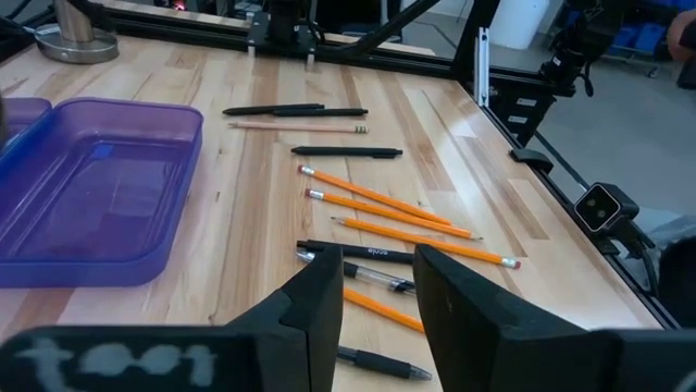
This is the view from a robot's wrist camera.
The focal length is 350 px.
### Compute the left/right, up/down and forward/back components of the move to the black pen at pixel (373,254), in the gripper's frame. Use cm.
right by 1.0; down by 9.8; forward by 18.4

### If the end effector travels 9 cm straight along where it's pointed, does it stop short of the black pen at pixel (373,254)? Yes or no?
yes

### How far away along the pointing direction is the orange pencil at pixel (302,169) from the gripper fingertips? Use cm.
28.7

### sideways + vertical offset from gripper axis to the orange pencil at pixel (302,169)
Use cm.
left by 6.5; down by 4.8

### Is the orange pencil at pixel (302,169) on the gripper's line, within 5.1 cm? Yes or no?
no

